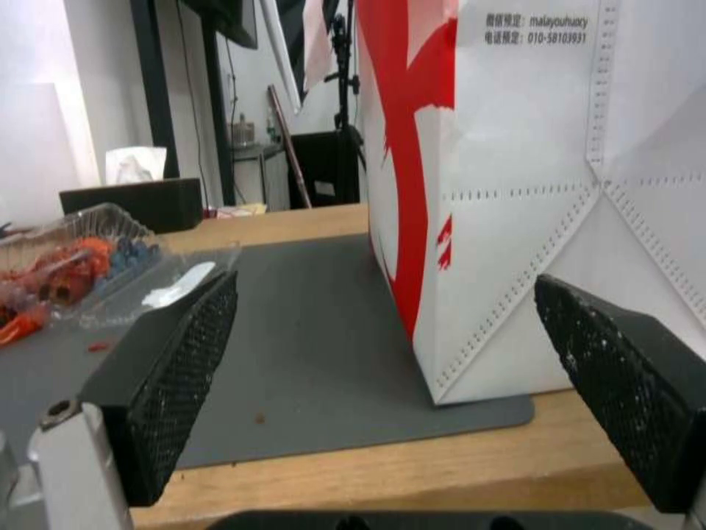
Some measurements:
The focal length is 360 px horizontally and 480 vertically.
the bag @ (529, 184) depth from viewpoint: 19.9 centimeters
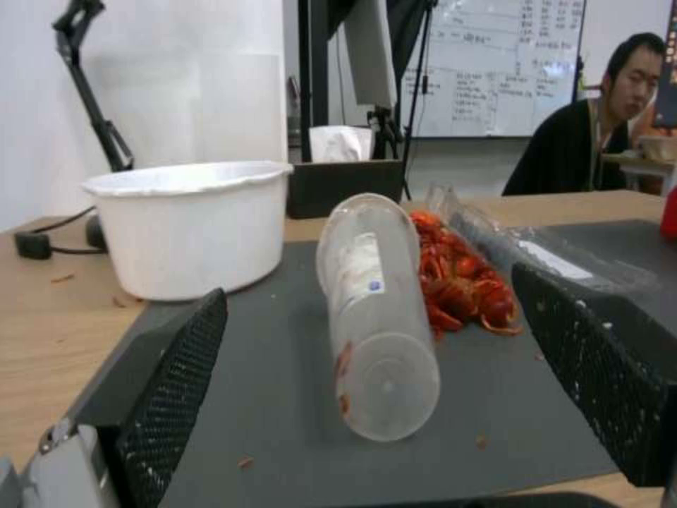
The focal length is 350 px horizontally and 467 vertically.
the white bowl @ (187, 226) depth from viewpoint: 32.6 centimeters
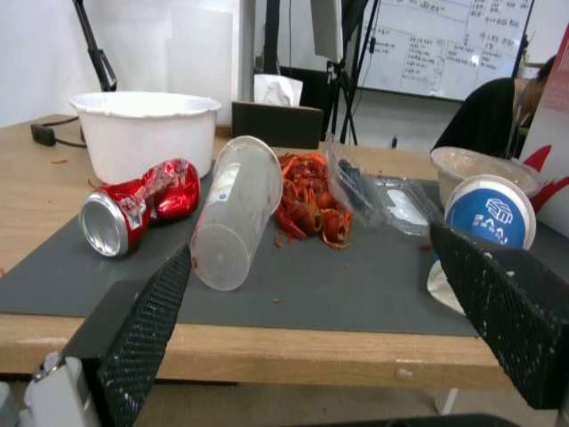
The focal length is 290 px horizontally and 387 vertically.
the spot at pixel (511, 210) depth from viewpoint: 30.6 centimeters
